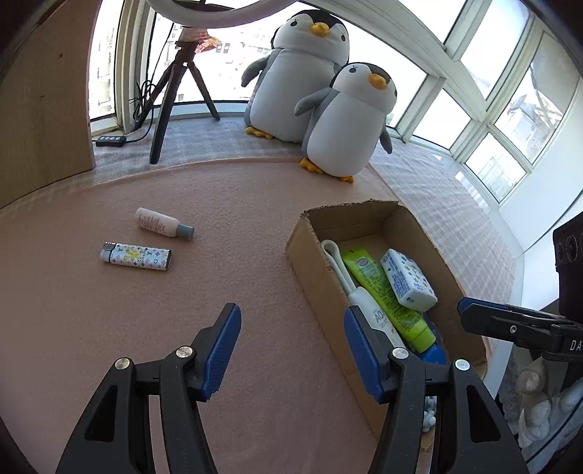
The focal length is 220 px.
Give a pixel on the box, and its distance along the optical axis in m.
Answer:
(302, 263), 0.221 m

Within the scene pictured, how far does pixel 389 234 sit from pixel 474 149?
1.395 metres

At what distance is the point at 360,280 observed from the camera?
0.249 meters

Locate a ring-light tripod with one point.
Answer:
(168,97)

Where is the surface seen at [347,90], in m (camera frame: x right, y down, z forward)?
(0.081, -0.232, 0.263)

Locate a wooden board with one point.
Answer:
(40, 109)

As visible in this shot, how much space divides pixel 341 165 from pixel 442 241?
27.3 centimetres

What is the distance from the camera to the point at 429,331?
0.672 ft

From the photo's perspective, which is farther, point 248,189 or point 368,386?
point 248,189

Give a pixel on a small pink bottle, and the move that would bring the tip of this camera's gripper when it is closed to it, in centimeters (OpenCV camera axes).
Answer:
[164,226], offset (-13.5, -5.8, 7.9)

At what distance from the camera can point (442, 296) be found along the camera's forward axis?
245 mm

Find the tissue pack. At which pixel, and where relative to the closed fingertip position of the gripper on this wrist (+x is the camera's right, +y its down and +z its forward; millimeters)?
(408, 279), offset (125, -2, 87)

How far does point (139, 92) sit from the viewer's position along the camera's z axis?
244mm

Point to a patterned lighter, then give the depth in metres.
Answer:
(137,256), 0.185 metres

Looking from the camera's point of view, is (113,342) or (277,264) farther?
(277,264)

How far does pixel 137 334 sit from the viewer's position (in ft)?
0.509

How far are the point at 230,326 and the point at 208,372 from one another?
3.3 cm

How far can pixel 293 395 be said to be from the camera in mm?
170

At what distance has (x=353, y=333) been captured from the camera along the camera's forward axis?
0.099 meters

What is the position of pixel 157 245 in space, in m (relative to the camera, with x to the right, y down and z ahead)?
(-0.145, -0.003, 0.211)

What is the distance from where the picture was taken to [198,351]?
2.96 inches

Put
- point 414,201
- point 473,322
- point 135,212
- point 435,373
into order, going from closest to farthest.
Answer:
point 435,373, point 473,322, point 135,212, point 414,201

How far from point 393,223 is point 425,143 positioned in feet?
2.940
